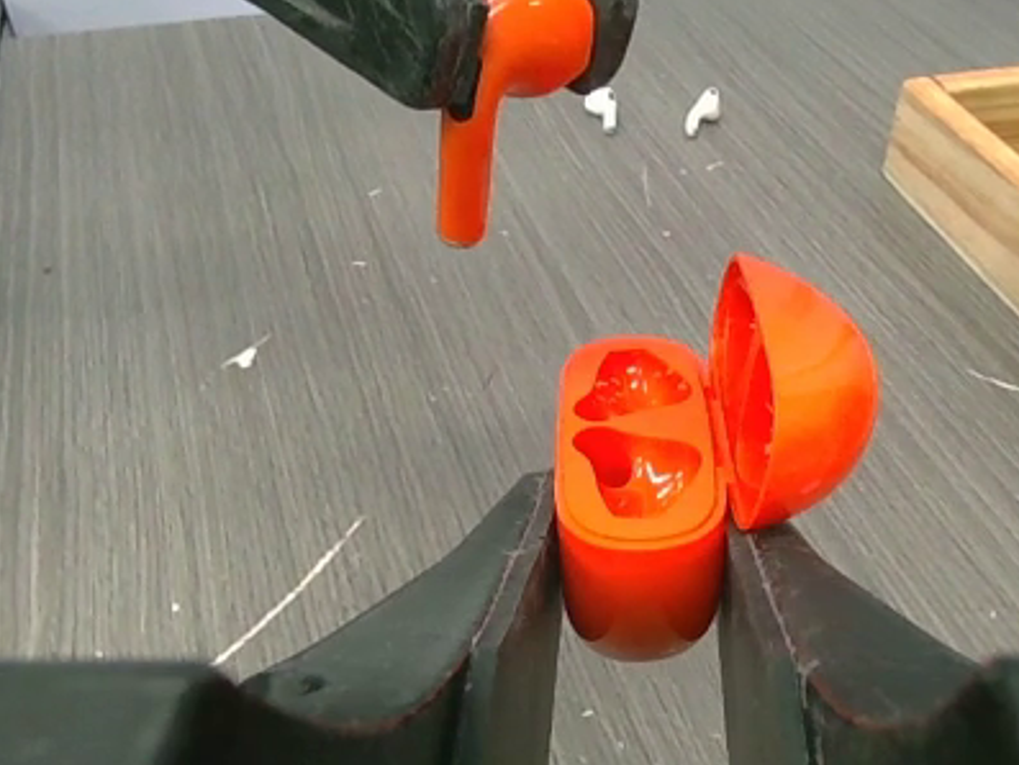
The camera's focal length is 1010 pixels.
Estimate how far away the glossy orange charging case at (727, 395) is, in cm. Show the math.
Actual span ≈ 4.6 cm
Endpoints: (563, 577), (819, 294)
Span in the image = sqrt((819 - 563)^2 + (577 - 294)^2) = 382 px
Depth = focal length * actual span / span in the image = 1010 * 4.6 / 382 = 12.2 cm
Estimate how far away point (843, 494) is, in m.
0.348
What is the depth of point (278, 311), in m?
0.401
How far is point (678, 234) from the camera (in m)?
0.458
